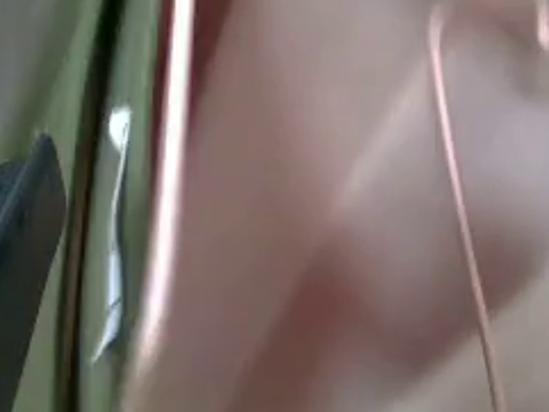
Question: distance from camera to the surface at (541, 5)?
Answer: 33.0 centimetres

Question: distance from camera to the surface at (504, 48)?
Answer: 35.3 centimetres

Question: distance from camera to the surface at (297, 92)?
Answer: 42.6 centimetres

